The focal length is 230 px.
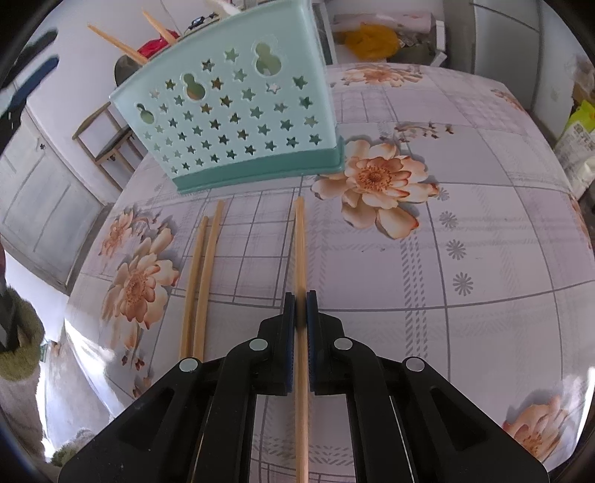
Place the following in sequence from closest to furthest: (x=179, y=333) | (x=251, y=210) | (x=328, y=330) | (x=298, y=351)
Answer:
(x=328, y=330), (x=298, y=351), (x=179, y=333), (x=251, y=210)

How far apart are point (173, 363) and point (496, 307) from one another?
8.49 inches

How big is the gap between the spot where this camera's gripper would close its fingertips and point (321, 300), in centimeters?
1.0

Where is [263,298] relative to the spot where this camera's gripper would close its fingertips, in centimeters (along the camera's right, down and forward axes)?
(-2.7, -0.2, 1.1)

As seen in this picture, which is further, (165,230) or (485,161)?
(165,230)

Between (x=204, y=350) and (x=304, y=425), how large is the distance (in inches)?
3.12

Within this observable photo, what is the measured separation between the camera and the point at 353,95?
26.0cm

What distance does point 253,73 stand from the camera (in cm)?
11.5

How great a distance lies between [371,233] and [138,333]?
203mm

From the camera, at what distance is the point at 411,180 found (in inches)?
6.39

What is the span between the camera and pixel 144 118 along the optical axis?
0.460 ft

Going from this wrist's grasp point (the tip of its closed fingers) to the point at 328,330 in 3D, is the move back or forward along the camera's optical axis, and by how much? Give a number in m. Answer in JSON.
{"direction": "back", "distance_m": 0.045}

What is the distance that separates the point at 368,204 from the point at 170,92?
0.176 meters

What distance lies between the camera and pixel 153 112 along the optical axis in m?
0.136

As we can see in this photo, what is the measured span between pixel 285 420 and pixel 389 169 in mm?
193

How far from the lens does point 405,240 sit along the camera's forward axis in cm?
13.8

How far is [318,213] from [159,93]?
0.161 meters

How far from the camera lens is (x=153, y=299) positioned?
0.527 ft

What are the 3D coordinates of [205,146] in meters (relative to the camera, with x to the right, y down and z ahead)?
(-0.086, -0.085, 0.173)

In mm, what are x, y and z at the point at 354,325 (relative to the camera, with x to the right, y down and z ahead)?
(28, 45, 119)

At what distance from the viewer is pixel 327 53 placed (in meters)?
1.110

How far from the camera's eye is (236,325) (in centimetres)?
13.4

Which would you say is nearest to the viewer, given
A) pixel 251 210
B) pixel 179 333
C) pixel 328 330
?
pixel 328 330

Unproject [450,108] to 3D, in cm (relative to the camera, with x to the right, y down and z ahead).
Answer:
(18.9, -17.6, 21.0)

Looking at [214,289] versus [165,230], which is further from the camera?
[165,230]

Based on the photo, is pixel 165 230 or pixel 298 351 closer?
pixel 298 351

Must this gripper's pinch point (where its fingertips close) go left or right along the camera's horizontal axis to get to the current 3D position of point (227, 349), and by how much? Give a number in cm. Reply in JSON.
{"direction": "left", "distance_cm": 4.9}
